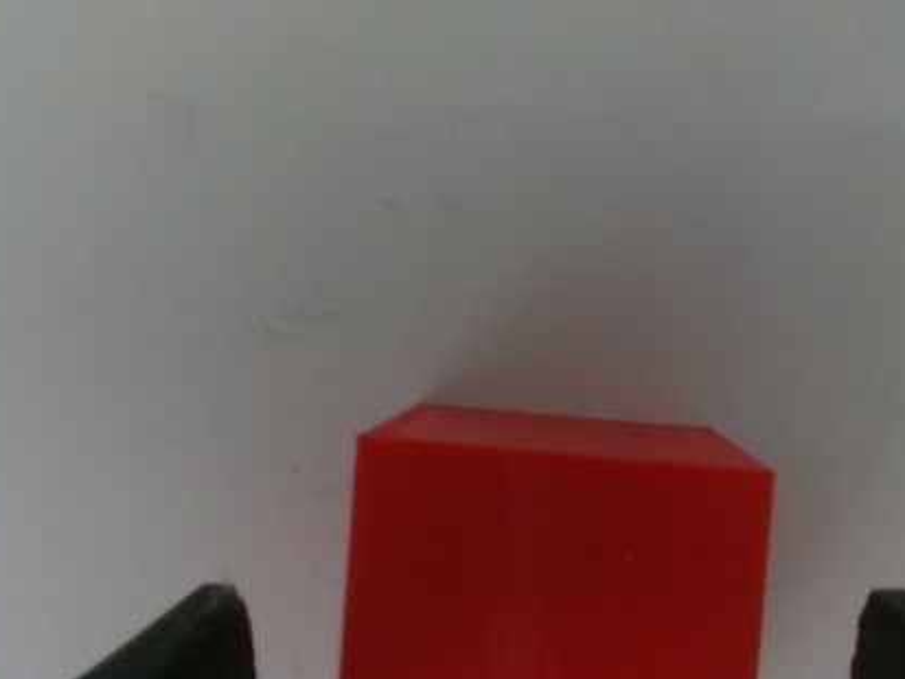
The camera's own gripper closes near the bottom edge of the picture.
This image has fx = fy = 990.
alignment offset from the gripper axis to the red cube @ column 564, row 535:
Right by 0.1 centimetres and up by 1.4 centimetres
